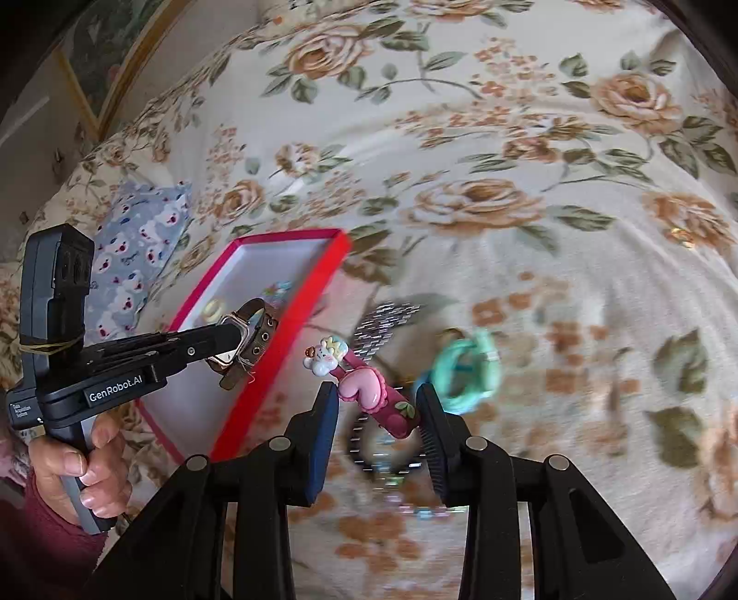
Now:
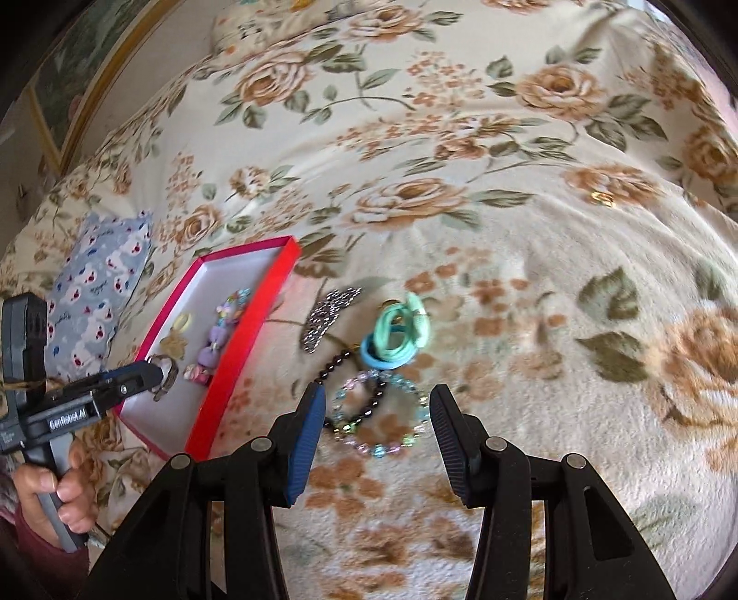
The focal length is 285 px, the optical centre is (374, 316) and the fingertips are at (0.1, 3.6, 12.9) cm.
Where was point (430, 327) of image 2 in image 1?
[498, 372]
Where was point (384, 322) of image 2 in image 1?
[447, 361]
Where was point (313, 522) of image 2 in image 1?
[341, 571]
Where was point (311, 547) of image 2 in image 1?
[334, 592]
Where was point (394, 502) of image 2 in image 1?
[430, 567]
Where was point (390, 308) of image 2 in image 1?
[456, 344]
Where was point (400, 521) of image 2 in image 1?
[432, 586]
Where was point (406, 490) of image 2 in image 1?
[445, 557]
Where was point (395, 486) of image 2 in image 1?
[435, 551]
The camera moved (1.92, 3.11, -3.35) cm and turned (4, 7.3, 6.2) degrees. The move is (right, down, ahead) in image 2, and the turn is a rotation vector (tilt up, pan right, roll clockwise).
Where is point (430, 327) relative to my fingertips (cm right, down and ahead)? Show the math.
In image 1: (498, 372)
Lens distortion: small
Without the rotation = (498, 372) rotated by (-4, -7.3, -6.2) degrees = (464, 378)
Parallax in y = 378 − 327 = 51 px
Pixels from centre = 378 − 316 = 62 px
Depth = (focal length × move down − pixels from centre × move ahead) ÷ parallax = (285 × 3.11 − 62 × (-3.35)) ÷ 51 = (886.35 − (-207.7)) ÷ 51 = 1094.05 ÷ 51 = 21.5 cm
Right of the camera = (x − centre x) × depth ÷ focal length = (430 − 374) × 21.5 ÷ 285 = 4.2 cm
Down from the camera = (y − centre y) × depth ÷ focal length = (327 − 316) × 21.5 ÷ 285 = 0.8 cm
Offset = (right, down, depth) − fingertips = (4.2, 0.8, 21.5) − (0.1, 3.6, 12.9) = (4.1, -2.8, 8.6) cm
Between the fingers? no
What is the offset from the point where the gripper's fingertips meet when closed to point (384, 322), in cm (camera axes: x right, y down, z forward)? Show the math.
In image 1: (447, 361)
Lens distortion: small
Without the rotation = (447, 361) rotated by (-4, -7.3, -6.2) degrees = (415, 374)
Parallax in y = 374 − 322 = 52 px
Pixels from centre = 374 − 316 = 58 px
Depth = (focal length × move down − pixels from centre × move ahead) ÷ parallax = (285 × 3.11 − 58 × (-3.35)) ÷ 52 = (886.35 − (-194.3)) ÷ 52 = 1080.65 ÷ 52 = 20.8 cm
Right of the camera = (x − centre x) × depth ÷ focal length = (384 − 374) × 20.8 ÷ 285 = 0.7 cm
Down from the camera = (y − centre y) × depth ÷ focal length = (322 − 316) × 20.8 ÷ 285 = 0.4 cm
Offset = (right, down, depth) − fingertips = (0.7, 0.4, 20.8) − (0.1, 3.6, 12.9) = (0.6, -3.2, 7.9) cm
Between the fingers? no
